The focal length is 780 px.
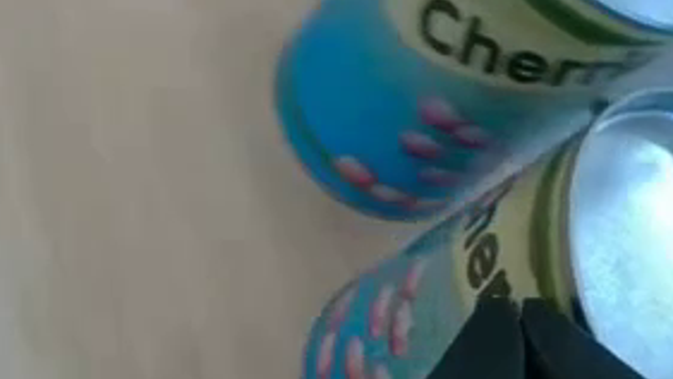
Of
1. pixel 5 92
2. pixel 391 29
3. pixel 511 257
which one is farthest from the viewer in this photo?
pixel 5 92

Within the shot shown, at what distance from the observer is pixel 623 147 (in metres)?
0.135

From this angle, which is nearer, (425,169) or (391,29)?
(391,29)

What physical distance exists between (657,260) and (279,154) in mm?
105

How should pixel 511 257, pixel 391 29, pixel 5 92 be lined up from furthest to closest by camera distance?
1. pixel 5 92
2. pixel 391 29
3. pixel 511 257

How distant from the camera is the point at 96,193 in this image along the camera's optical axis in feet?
0.593

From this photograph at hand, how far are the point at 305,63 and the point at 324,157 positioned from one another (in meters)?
0.024

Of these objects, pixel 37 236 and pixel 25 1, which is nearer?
pixel 37 236

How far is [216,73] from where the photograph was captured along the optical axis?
0.676ft

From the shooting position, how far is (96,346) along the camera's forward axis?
168 millimetres

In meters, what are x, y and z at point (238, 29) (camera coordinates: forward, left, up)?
(0.214, 0.026, 0.043)

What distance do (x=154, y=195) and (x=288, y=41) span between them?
0.200 feet

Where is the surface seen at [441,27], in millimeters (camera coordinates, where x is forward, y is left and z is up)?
(148, -21, 31)

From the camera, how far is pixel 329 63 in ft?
0.600

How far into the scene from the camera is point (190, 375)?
0.566 ft

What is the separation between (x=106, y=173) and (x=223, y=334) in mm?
45

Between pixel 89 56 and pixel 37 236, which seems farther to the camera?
pixel 89 56

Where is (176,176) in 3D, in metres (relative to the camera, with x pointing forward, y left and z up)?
(0.190, 0.037, 0.003)

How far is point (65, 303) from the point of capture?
16.9 centimetres

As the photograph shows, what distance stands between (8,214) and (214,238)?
0.044 m

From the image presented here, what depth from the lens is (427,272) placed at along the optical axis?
5.64 inches

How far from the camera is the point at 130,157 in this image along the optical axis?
0.615 ft

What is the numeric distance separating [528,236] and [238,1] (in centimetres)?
12.9
